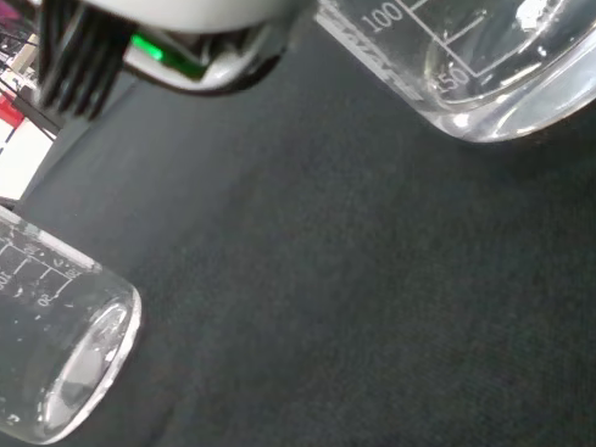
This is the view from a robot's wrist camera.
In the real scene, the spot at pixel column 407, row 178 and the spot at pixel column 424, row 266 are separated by 3.0 cm, point to point.
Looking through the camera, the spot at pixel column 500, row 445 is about 10.5 cm away.
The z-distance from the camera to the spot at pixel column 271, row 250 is 20.1 cm.
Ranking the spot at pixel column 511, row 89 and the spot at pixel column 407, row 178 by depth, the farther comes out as the spot at pixel column 407, row 178.
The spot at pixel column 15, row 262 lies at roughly 23.4 cm from the camera.
